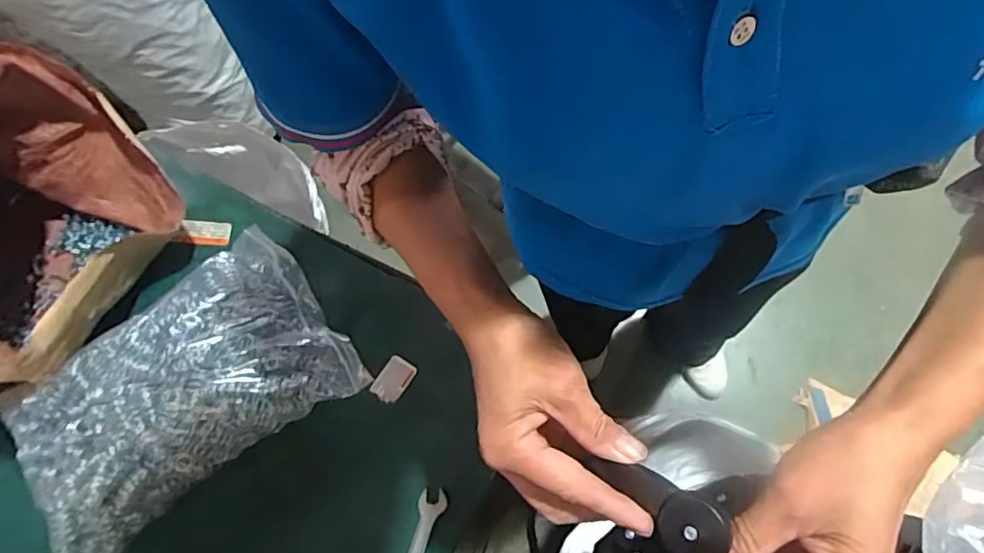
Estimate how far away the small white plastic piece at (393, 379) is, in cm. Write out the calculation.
Opposite edges: (408, 361), (379, 400)
True size ≈ 4.6 cm
Size in the image = √((408 - 379)² + (400 - 361)²) = 49 px
Focal length ≈ 550 px
Depth = focal length · true size / size in the image = 550 · 4.6 / 49 = 51.6 cm
